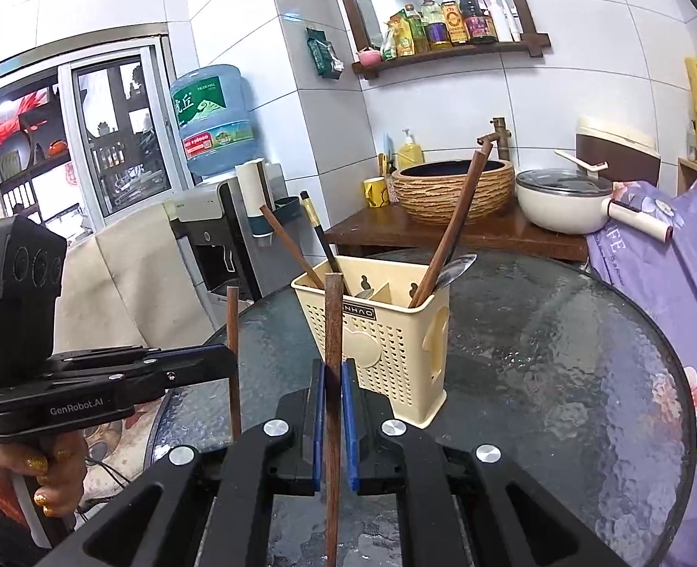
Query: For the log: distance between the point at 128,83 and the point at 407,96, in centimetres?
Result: ~113.3 centimetres
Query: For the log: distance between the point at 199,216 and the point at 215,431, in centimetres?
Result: ~81.2 centimetres
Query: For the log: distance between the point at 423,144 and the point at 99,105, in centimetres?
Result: ~129.9 centimetres
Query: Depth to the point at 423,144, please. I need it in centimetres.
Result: 111.5 centimetres or so.
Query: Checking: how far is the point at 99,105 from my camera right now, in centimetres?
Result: The depth is 72.4 centimetres.
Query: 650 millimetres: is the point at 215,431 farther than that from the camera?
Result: No
